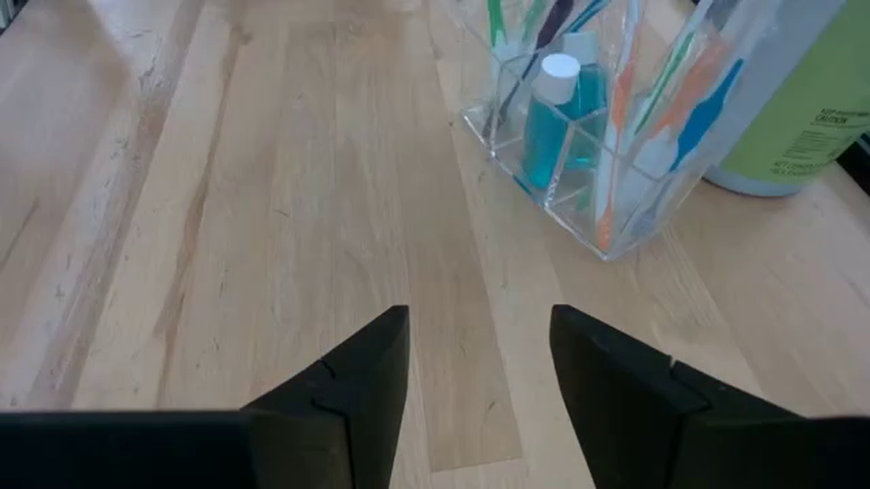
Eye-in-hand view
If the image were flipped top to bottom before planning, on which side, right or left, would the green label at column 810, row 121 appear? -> Right
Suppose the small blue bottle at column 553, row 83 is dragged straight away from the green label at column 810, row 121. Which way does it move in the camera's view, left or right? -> Left
